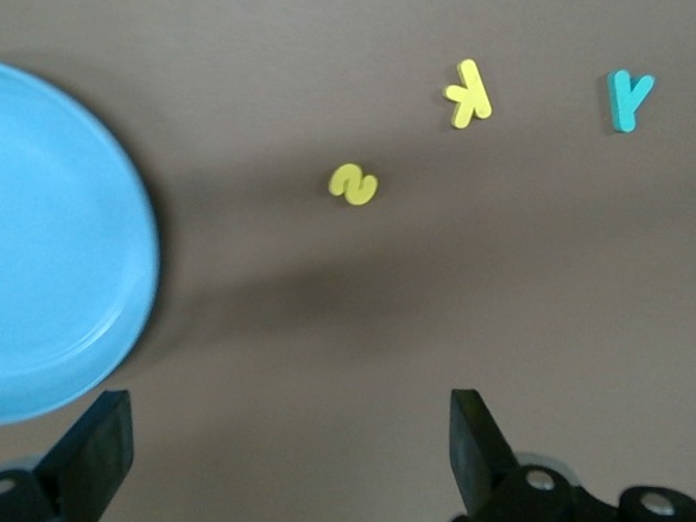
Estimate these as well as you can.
Sideways and up-down adjustment to point the claw at the blue plate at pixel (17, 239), in mm? -> 158mm to the left, 28mm up.
Along the gripper's pointing direction, would the blue plate lie beyond a 300mm advance? Reply YES or NO. -> NO.
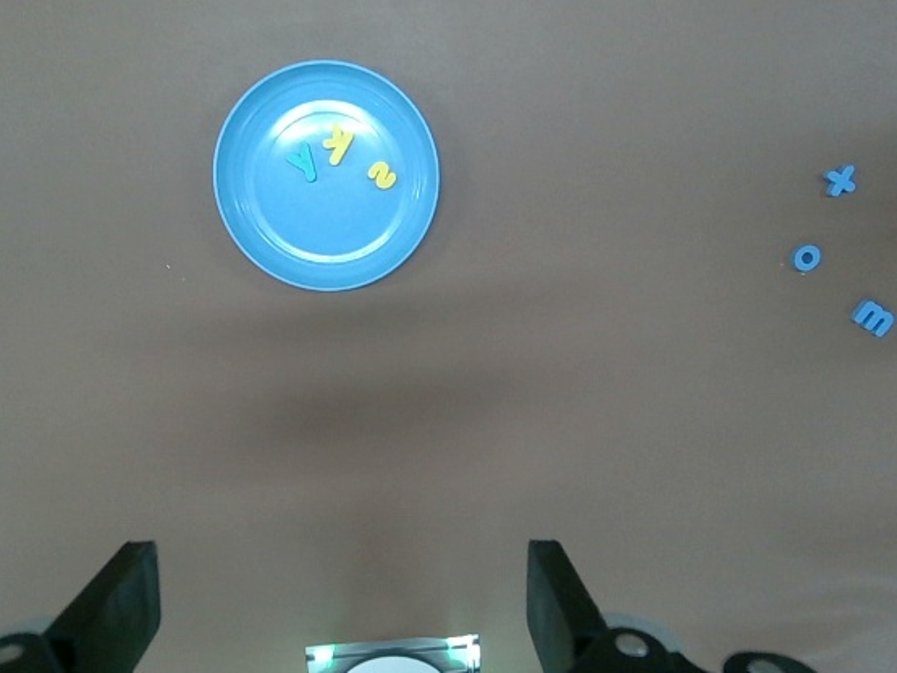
Sideways and up-down adjustment to point the claw at the blue plate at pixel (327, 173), in mm? -> 42mm to the left, 156mm up.
Along the gripper's pointing direction, would the blue plate lie beyond a 300mm advance? Reply YES or NO. -> YES.
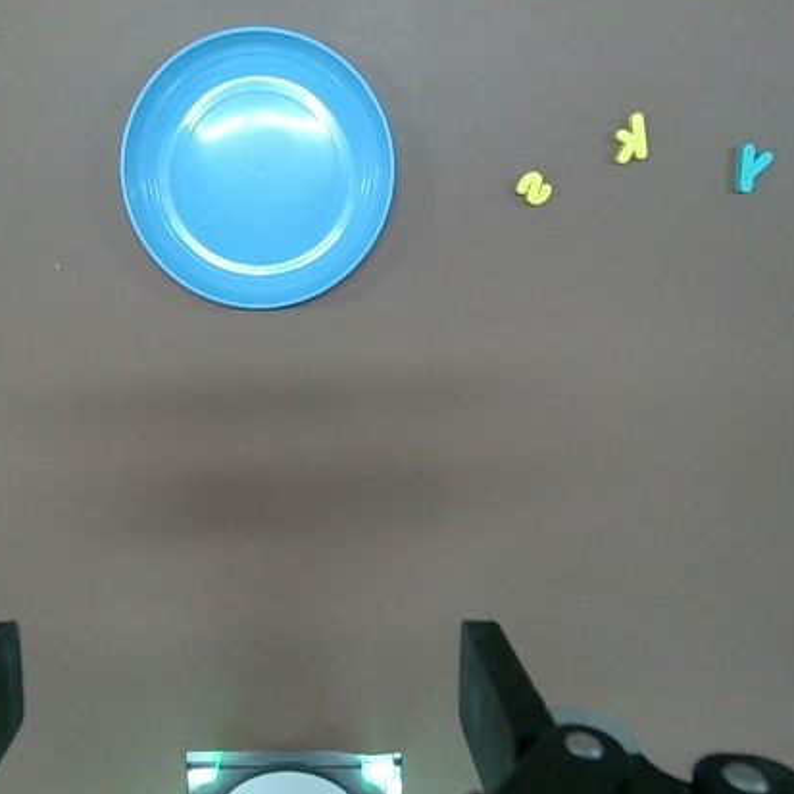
Along the gripper's pointing direction, would the blue plate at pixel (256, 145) lie beyond a 840mm advance? Reply YES or NO. -> NO.
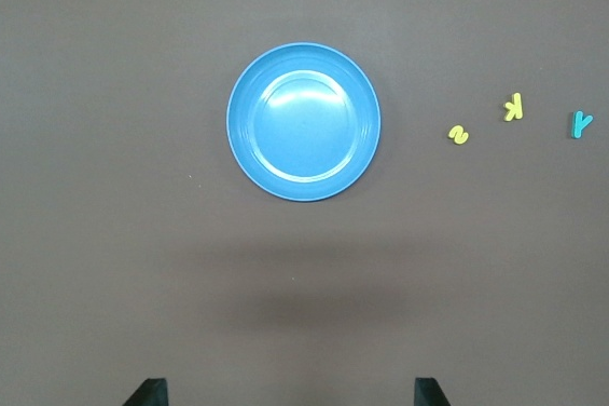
Along the gripper's pointing direction, would the blue plate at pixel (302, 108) lie beyond a 940mm advance? Reply YES or NO. -> NO.
